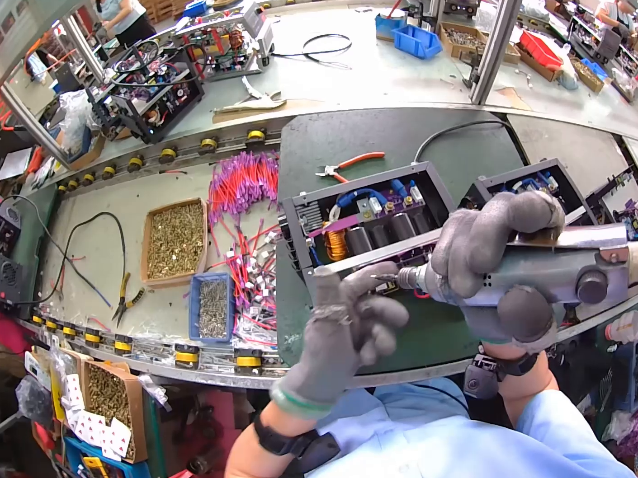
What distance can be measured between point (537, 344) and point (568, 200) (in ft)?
1.431

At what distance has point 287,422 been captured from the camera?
25.3 centimetres

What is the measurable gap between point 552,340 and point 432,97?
719 millimetres

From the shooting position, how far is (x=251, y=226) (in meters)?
0.650

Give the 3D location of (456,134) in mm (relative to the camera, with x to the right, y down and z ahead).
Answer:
(332, -255, 582)

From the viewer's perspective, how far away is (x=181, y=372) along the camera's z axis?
458 millimetres

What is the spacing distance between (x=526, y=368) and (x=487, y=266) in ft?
0.623

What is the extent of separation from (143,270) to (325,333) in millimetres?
582

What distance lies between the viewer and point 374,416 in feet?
1.212

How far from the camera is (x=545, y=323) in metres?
0.106

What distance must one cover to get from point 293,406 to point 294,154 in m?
0.512

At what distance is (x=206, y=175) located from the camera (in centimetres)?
79.6

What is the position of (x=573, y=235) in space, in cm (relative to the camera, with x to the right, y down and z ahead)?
(13.9, -0.1, 10.4)

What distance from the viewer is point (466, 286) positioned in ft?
0.465

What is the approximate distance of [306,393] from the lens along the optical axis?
0.239 meters

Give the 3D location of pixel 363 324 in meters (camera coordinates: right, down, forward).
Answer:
(0.046, 0.092, 0.283)

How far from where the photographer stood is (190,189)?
741 mm

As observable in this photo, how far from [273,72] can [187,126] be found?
1.046ft
